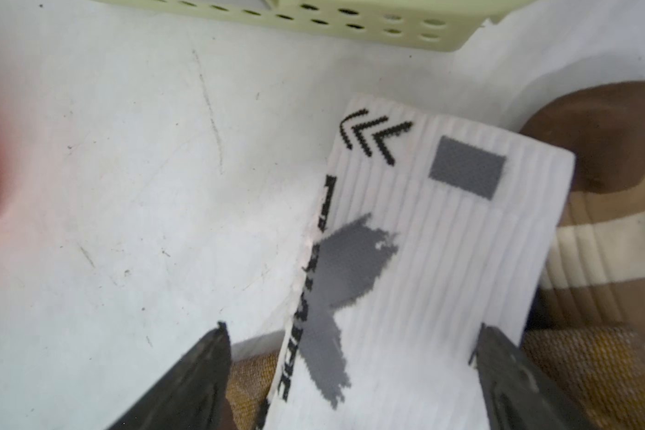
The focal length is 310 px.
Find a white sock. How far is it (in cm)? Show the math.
Pixel: (445, 193)
Endpoints: (304, 268), (524, 323)
Size in pixels = sqrt((524 - 304)**2 + (323 - 268)**2) = 227 px
Actual size ~ 7.8 cm
Distance from the camera = focal length * actual size / size in pixels = 310 * 7.8 / 227 = 10.7 cm
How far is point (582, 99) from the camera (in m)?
0.117
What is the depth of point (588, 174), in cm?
11.7
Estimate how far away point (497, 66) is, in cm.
13.7
